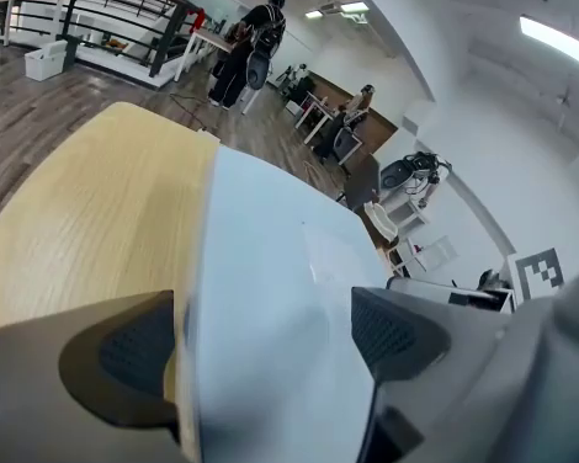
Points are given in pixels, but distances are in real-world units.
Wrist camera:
| point (384, 175) / point (128, 88) distance | 3.18 meters |
| point (128, 88) range from camera | 1.15 meters |
| depth excess of point (244, 126) over point (265, 42) | 0.79 meters |
| direct distance point (244, 126)–point (428, 123) | 3.19 meters |
| point (134, 115) depth | 0.19 meters |
| farther from lens, point (384, 175) or point (174, 152) | Point (384, 175) |
| point (428, 123) distance from viewpoint | 2.60 meters |
